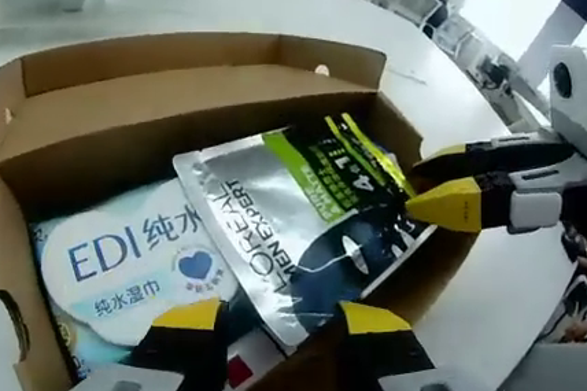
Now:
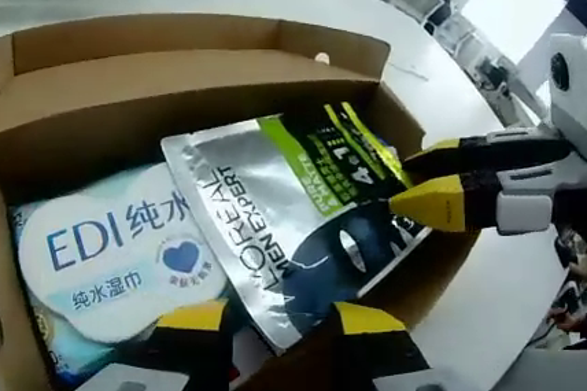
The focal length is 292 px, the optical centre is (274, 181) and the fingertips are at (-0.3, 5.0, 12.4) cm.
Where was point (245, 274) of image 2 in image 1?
[255, 279]
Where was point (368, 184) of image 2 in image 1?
[369, 191]
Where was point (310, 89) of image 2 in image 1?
[311, 103]
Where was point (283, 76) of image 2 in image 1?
[285, 91]
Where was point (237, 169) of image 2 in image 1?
[245, 182]
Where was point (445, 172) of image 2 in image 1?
[457, 175]
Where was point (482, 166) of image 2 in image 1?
[492, 169]
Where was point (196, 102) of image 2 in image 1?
[204, 120]
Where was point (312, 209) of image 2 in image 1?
[315, 217]
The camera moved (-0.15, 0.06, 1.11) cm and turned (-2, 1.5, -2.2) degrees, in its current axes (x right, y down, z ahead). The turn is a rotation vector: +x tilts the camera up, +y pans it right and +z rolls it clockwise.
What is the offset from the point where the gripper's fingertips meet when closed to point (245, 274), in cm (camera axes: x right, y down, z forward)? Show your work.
Same point in image 1: (255, 279)
Lens distortion: small
With the camera's turn undone = (255, 279) rotated by (2, -1.5, 2.2) degrees = (244, 267)
Shift in y = 267 − 274 = -7 px, too small to triangulate
Depth ≈ 12.3 cm
Right of the camera = (x − centre x) × depth ÷ focal length = (245 − 274) × 12.3 ÷ 292 = -1.2 cm
Down from the camera = (y − centre y) × depth ÷ focal length = (274 − 181) × 12.3 ÷ 292 = 3.9 cm
From the fingertips = (right, down, depth) − fingertips = (-1.2, 3.9, 12.3) − (-0.3, 5.0, 12.4) = (-0.9, -1.1, -0.1) cm
Would the fingertips close on that exact spot? yes
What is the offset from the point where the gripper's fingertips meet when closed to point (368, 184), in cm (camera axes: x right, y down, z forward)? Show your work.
Same point in image 1: (369, 191)
Lens distortion: small
With the camera's turn undone = (369, 191) rotated by (2, -1.5, 2.2) degrees = (360, 184)
Shift in x = 360 − 368 = -8 px, too small to triangulate
Depth ≈ 18.5 cm
Right of the camera ≈ 6.2 cm
Down from the camera ≈ 0.2 cm
From the fingertips = (right, down, depth) − fingertips = (6.2, 0.2, 18.5) − (-0.3, 5.0, 12.4) = (6.5, -4.8, 6.1) cm
Would the fingertips close on that exact spot? no
